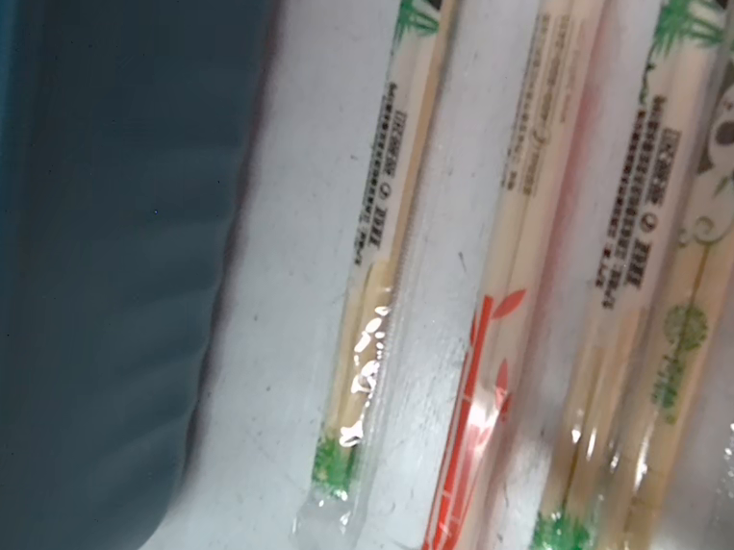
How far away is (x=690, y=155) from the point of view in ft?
0.34

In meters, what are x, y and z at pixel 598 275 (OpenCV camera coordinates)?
(0.044, 0.000, 0.116)

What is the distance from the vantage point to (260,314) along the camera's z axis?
0.17 metres

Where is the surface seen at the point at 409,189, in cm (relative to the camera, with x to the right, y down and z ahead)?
(1.0, -1.7, 13.7)

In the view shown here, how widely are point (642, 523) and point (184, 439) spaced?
0.371 ft

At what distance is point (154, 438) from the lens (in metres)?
0.16

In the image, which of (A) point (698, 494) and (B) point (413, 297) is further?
(B) point (413, 297)

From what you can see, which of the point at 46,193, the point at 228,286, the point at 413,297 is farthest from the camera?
the point at 228,286

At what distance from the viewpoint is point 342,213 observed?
0.15m

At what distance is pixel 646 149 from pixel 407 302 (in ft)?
0.19

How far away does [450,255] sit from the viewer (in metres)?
0.14

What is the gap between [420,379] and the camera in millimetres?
142

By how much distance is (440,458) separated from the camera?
0.14 m

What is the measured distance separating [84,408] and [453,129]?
85 millimetres

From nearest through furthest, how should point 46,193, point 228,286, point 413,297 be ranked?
point 46,193 < point 413,297 < point 228,286

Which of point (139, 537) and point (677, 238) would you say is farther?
point (139, 537)

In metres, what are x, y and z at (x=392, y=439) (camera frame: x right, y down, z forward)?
(0.007, 0.034, 0.148)

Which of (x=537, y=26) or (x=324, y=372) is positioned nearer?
(x=537, y=26)

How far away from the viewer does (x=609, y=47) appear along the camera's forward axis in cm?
11.2

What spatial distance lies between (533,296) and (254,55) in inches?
2.97

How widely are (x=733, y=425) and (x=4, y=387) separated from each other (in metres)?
0.12

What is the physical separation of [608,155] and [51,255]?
3.71 inches

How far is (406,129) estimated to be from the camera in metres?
0.13
